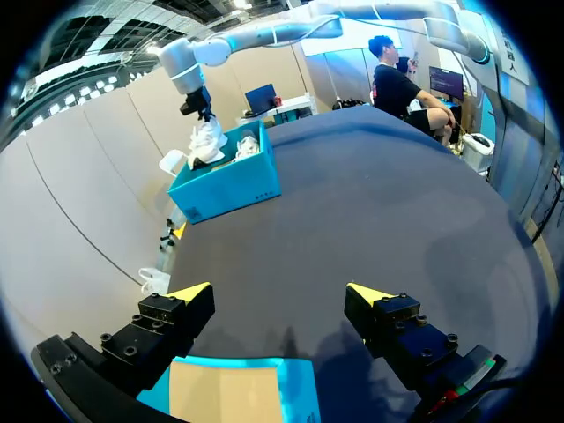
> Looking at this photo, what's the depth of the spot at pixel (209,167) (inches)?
30.8
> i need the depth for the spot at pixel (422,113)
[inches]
33.8
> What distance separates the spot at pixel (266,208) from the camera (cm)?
49.8
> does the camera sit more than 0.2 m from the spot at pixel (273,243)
Yes.
